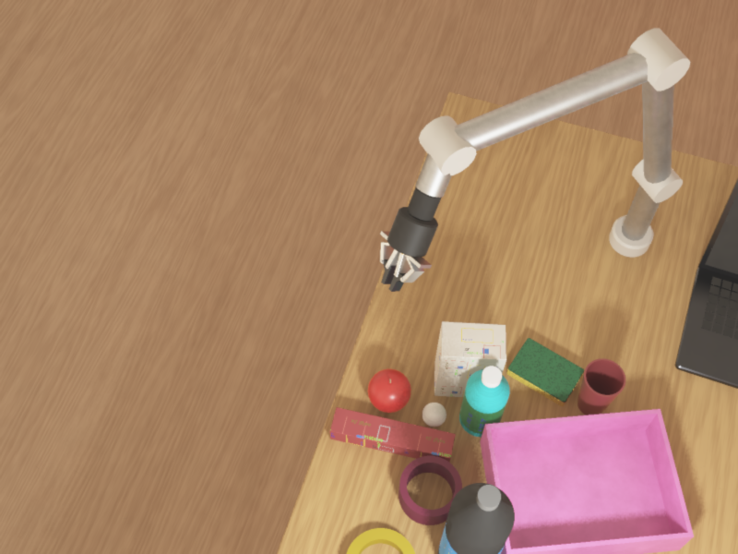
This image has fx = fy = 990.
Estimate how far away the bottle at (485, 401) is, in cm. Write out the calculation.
Actual span ~ 6.6 cm
Opposite edges: (464, 394), (504, 408)
Apparent span = sqrt((504 - 464)**2 + (408 - 394)**2) = 42 px
Distance from the camera = focal length * actual span / apparent span = 990 * 6.6 / 42 = 155.6 cm
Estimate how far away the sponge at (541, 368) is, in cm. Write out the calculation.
Actual span ~ 11.0 cm
Opposite edges: (516, 354), (574, 388)
Apparent span = sqrt((574 - 516)**2 + (388 - 354)**2) = 67 px
Distance from the camera = focal length * actual span / apparent span = 990 * 11.0 / 67 = 162.5 cm
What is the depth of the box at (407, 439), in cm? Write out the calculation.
Actual span ~ 19.7 cm
Opposite edges: (332, 423), (451, 449)
Apparent span = sqrt((451 - 332)**2 + (449 - 423)**2) = 122 px
Distance from the camera = focal length * actual span / apparent span = 990 * 19.7 / 122 = 159.9 cm
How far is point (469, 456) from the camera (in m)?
1.63
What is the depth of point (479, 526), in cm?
130.9
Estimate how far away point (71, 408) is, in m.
2.56
